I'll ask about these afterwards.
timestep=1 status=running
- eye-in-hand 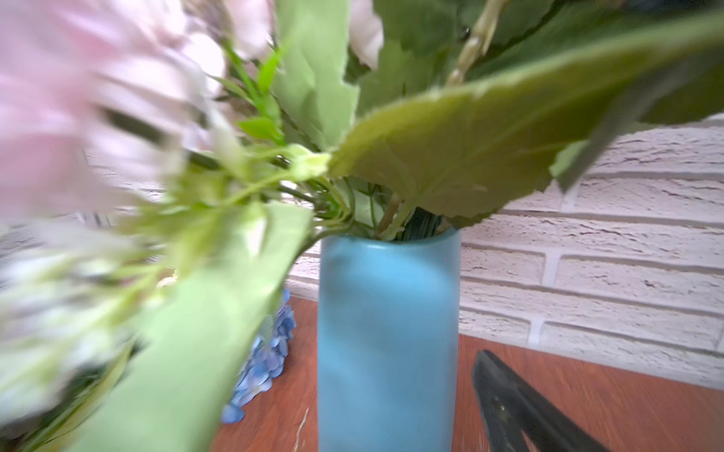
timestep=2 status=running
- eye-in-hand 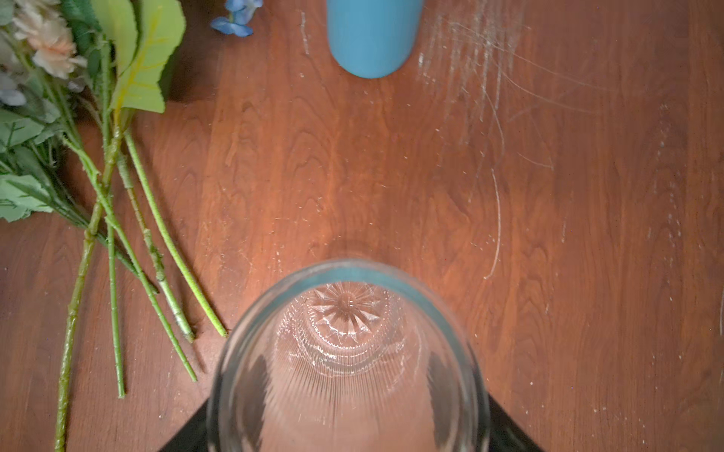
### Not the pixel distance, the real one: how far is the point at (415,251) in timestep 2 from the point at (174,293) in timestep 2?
approx 11 inches

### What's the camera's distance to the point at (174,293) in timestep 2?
It's roughly 11 inches from the lens.

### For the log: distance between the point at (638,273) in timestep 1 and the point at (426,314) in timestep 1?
That's roughly 14 inches.

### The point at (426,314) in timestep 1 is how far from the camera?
About 4 inches.

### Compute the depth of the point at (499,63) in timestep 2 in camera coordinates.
12 inches, roughly.

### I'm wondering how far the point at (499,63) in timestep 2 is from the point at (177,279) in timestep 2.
My estimate is 17 inches.

